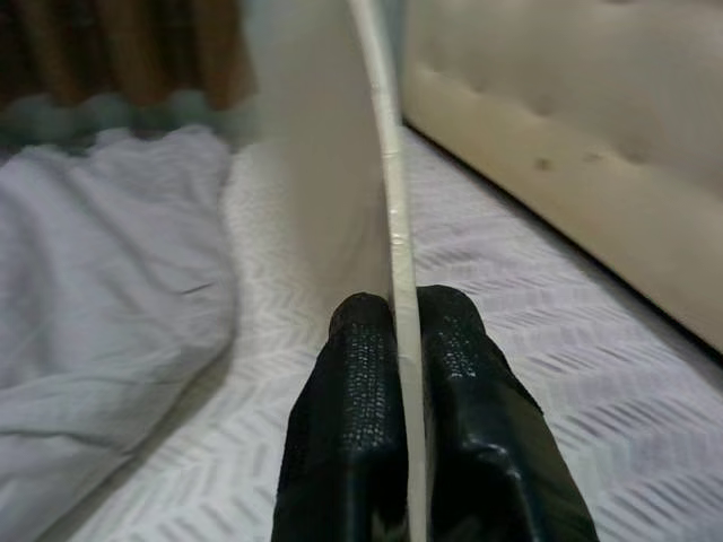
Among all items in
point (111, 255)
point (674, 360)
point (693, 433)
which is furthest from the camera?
point (111, 255)

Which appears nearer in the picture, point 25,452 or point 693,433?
point 25,452

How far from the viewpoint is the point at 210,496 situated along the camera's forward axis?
360mm

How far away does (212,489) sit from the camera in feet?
1.194

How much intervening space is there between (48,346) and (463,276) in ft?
1.549

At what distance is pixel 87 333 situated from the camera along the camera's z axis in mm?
476

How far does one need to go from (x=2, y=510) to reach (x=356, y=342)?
1.095 ft

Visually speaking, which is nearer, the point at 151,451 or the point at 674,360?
the point at 151,451

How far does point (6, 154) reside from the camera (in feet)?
2.769

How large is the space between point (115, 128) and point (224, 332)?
2.147 feet

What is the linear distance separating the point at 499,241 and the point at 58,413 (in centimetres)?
55.6

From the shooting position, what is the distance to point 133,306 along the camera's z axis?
512 millimetres

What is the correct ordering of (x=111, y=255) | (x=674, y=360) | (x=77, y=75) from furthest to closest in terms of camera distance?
(x=77, y=75) → (x=111, y=255) → (x=674, y=360)

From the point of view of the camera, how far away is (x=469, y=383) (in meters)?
0.065

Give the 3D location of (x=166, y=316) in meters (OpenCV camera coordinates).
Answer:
(-0.215, 0.050, 0.496)

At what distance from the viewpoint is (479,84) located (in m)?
0.841

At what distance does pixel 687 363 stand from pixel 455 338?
530 mm

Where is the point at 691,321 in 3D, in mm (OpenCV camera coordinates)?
(372, 57, 511)

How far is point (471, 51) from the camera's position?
0.842 meters

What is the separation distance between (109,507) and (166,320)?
0.692 feet

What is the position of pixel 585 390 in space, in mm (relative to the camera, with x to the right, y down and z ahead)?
(218, 117, 444)

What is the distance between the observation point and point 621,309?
0.541m

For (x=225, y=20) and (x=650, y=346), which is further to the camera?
(x=225, y=20)
